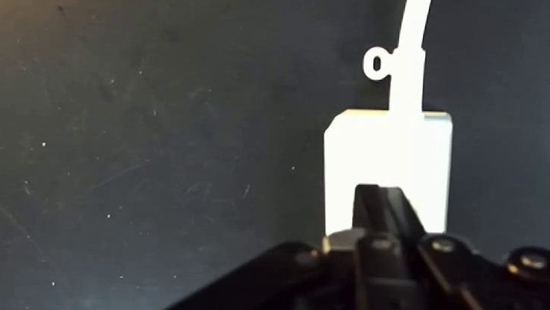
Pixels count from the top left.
Operator: Along the viewing direction, how far away is pixel <466, 127>? I need it in cm. Number only.
Robot: 25.2
Operator: Along the viewing direction, how far away is pixel <257, 74>? I need it in cm. Number only.
Robot: 27.8
Operator: Along the viewing direction, how far away is pixel <496, 307>? I need it in cm. Number only.
Robot: 9.7
Operator: Along the viewing direction, how far away is pixel <367, 54>? I need it in cm. Number only.
Robot: 25.7
Operator: Along the viewing direction, how far away is pixel <524, 15>? I need it in cm. Number only.
Robot: 23.1
Operator: Along the viewing direction, how far away is pixel <135, 72>? I need it in cm. Number only.
Robot: 30.1
Operator: What's the distance to pixel <57, 119> from the camera position? I need it in cm. Number only.
Robot: 32.7
Operator: Estimate the real-world distance between pixel <466, 127> and pixel <57, 119>. I need it in cm. Number only.
Robot: 22.9
